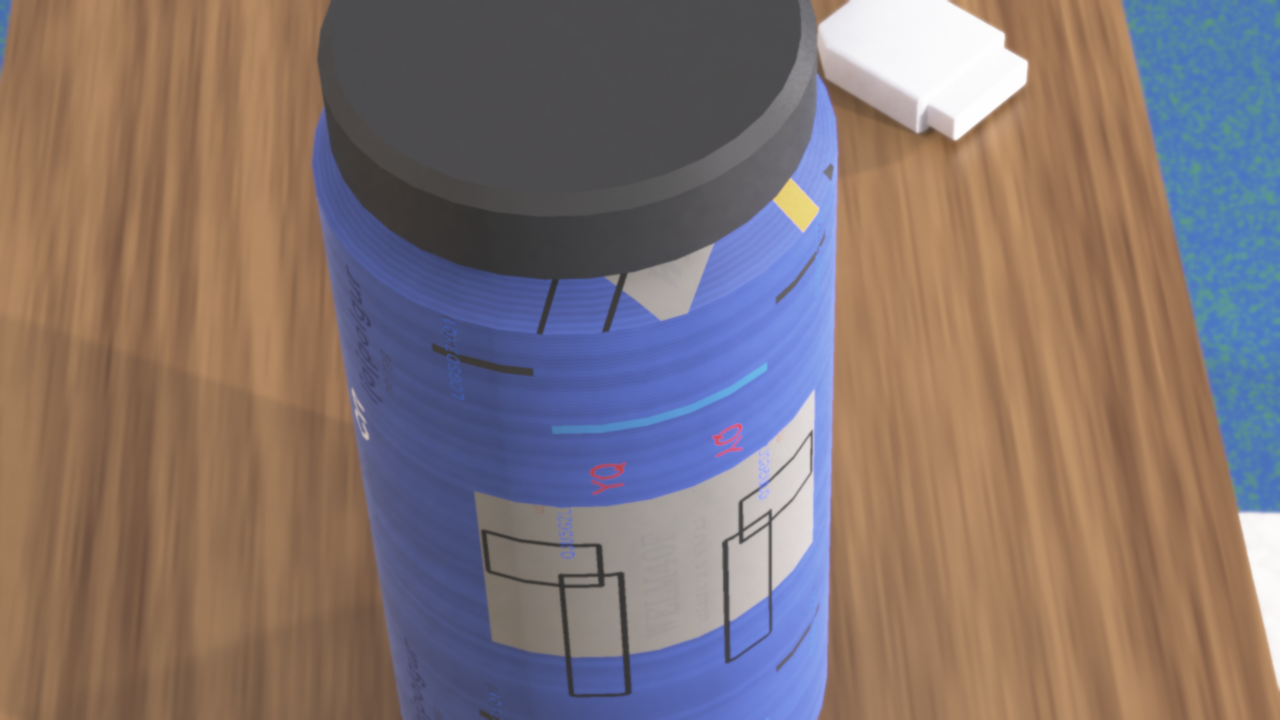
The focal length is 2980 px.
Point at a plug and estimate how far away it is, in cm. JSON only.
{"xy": [919, 62], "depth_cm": 56.4}
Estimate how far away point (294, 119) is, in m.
0.57
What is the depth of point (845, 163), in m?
0.56
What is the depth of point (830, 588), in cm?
49.3
